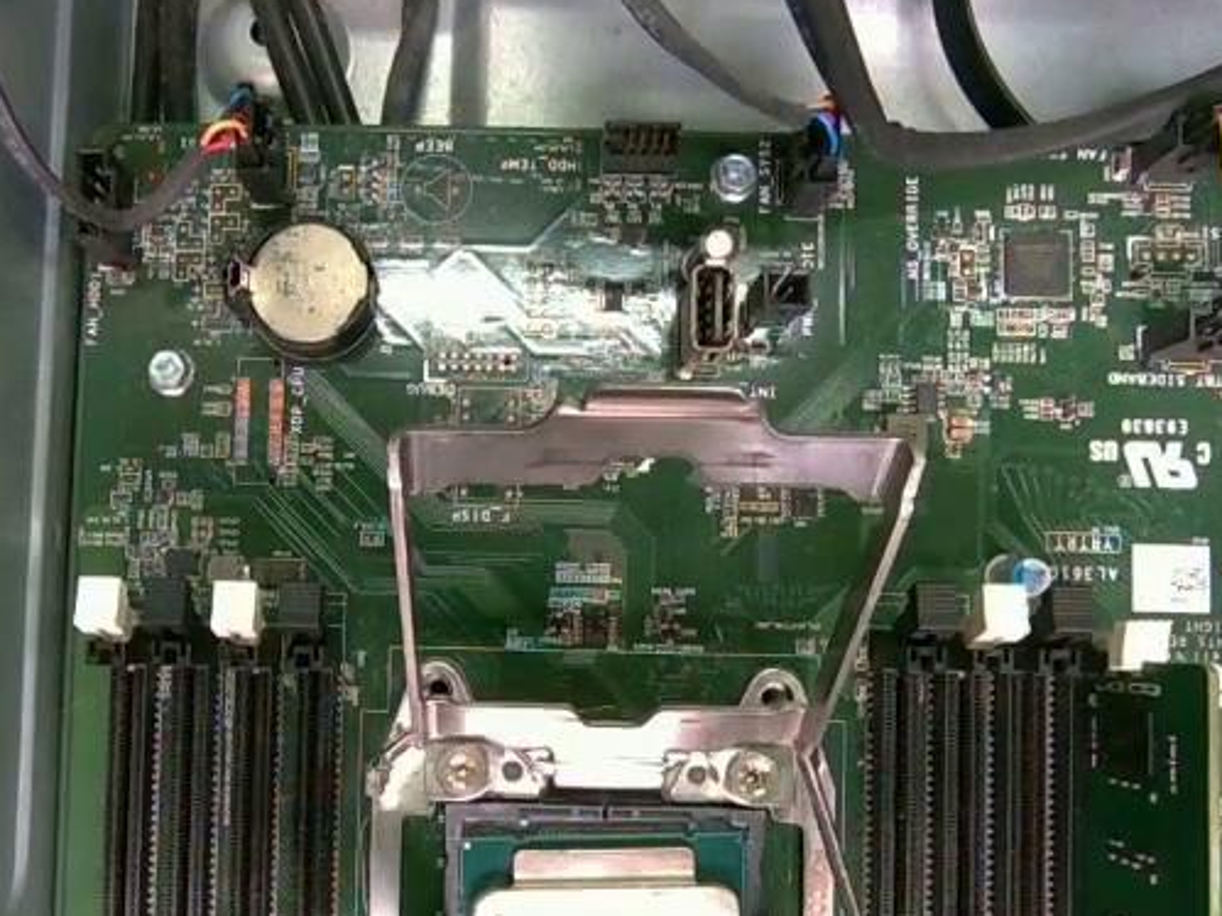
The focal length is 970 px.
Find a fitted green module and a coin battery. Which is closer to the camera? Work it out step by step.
Fitted green module: at (1142, 895), depth: about 13.8 cm
Coin battery: at (302, 285), depth: about 15.9 cm
Depths: 13.8 < 15.9
Closer: fitted green module
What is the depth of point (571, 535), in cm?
16.1
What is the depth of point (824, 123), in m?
0.143
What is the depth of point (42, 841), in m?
0.156
